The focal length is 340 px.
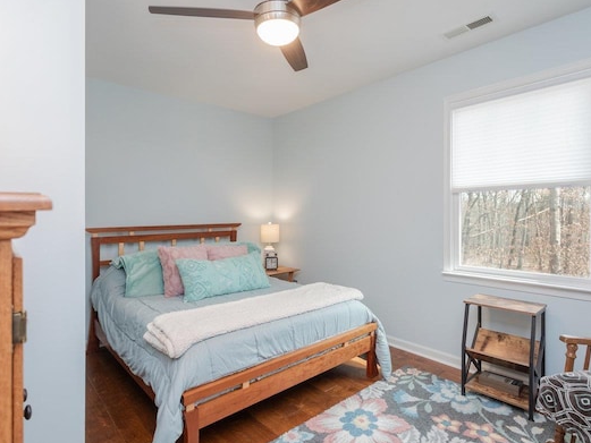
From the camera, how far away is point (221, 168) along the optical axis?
13.9 feet

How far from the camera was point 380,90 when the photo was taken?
3372 millimetres

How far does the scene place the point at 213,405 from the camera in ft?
6.15

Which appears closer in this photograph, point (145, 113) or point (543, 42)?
point (543, 42)

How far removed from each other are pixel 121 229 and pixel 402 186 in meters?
2.76

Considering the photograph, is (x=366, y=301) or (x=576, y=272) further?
(x=366, y=301)

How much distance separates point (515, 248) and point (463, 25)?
1.70 meters

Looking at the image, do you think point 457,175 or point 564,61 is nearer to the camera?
point 564,61

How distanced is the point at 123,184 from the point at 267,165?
1.82 m

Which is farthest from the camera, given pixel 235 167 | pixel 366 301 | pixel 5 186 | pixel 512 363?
pixel 235 167

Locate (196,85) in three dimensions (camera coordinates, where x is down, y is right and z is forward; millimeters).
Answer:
(-1376, -992, 3497)

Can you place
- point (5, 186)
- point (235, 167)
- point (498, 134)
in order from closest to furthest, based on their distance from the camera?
1. point (5, 186)
2. point (498, 134)
3. point (235, 167)

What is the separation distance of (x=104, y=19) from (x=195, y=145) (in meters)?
1.74

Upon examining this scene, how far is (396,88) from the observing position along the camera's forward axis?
324 cm

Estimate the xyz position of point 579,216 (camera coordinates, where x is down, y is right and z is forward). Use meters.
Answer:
(-0.03, 1.95, 2.31)

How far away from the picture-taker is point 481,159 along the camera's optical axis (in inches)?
108

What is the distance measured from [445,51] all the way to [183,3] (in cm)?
202

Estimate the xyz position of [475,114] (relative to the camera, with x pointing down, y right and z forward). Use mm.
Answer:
(-874, 1479, 2764)

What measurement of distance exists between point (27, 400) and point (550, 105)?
331 cm

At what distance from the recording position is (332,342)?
2.46 metres

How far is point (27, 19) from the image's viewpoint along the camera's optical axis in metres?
1.18

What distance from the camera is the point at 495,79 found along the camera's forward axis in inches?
102

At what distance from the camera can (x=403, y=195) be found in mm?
3217
